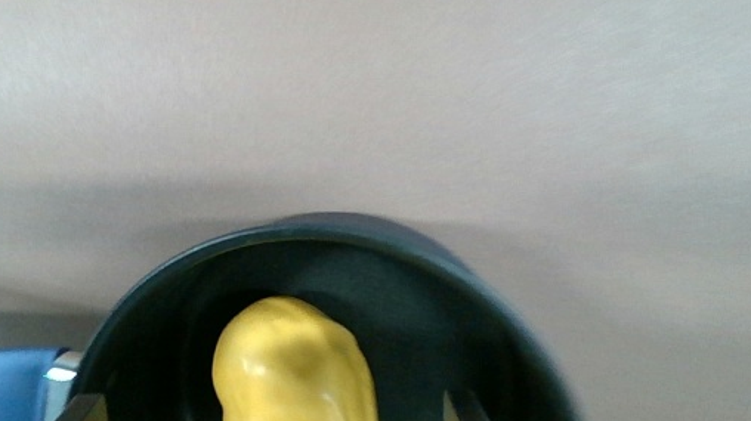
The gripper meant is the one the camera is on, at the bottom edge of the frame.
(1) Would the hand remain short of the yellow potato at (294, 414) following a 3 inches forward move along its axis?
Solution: no
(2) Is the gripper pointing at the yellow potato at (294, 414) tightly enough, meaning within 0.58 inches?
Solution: no
